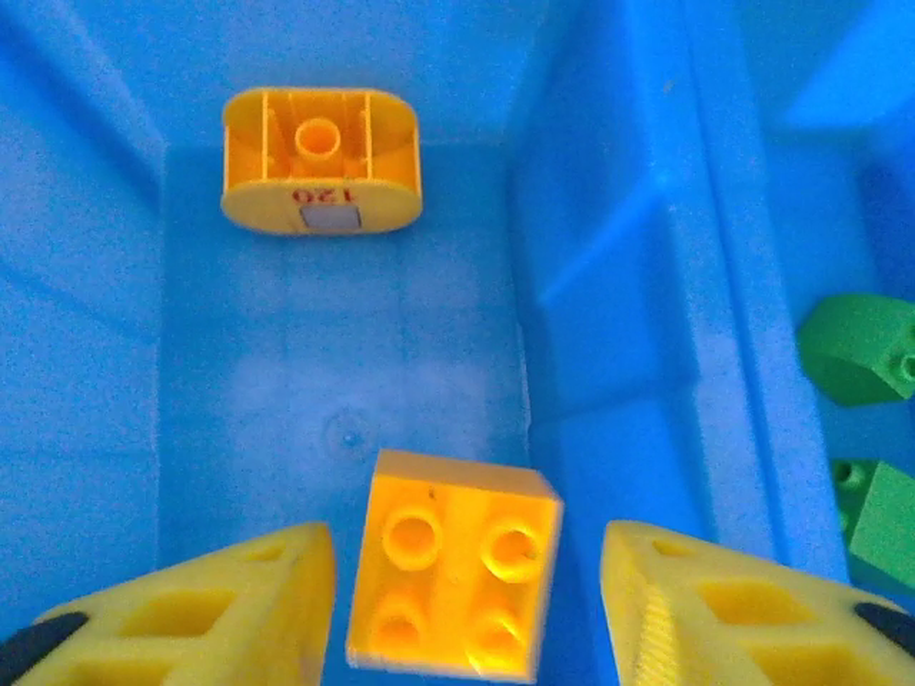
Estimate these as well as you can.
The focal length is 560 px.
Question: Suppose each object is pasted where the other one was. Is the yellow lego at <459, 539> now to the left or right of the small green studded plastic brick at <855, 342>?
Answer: right

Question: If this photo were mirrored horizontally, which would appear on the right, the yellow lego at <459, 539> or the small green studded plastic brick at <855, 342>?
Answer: the yellow lego

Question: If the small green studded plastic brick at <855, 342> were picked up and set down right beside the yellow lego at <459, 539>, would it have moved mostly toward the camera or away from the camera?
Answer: toward the camera

